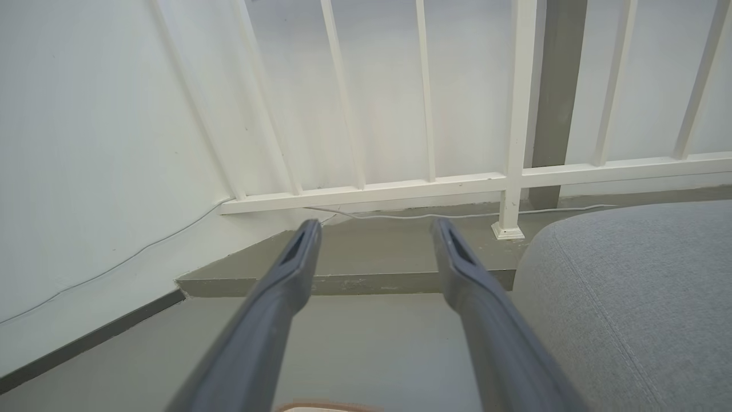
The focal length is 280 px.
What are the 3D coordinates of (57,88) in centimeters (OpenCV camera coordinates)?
(-69.9, -26.2, 58.8)

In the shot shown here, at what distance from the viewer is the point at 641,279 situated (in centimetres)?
27.7

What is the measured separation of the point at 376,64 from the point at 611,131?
0.629 metres

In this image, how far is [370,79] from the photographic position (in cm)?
87.0

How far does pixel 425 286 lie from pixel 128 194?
0.825 meters

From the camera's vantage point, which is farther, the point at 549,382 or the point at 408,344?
the point at 408,344

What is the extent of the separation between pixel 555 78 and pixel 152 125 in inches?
43.02

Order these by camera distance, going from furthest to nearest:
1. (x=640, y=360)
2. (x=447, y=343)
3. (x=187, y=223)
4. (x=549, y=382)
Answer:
(x=187, y=223) > (x=447, y=343) > (x=640, y=360) > (x=549, y=382)

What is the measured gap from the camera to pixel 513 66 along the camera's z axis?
59.3 cm

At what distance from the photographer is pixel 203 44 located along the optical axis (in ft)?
2.383

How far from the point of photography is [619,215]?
370 millimetres

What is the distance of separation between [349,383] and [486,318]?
1.980 ft

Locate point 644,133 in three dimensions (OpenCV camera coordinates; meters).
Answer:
(0.691, -0.178, 0.670)

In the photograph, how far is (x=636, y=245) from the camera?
31.3cm

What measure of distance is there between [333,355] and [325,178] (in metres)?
0.619

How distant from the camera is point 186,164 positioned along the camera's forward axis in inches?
30.96

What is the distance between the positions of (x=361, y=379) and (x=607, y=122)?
777 millimetres

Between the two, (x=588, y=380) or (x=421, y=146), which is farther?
(x=421, y=146)

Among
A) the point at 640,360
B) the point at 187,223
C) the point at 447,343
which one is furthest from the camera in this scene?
the point at 187,223

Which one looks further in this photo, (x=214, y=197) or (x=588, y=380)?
(x=214, y=197)

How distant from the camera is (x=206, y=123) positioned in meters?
0.764

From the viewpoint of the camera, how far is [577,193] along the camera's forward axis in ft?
2.901

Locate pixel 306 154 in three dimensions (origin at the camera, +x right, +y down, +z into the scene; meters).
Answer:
(-0.215, -0.177, 0.993)
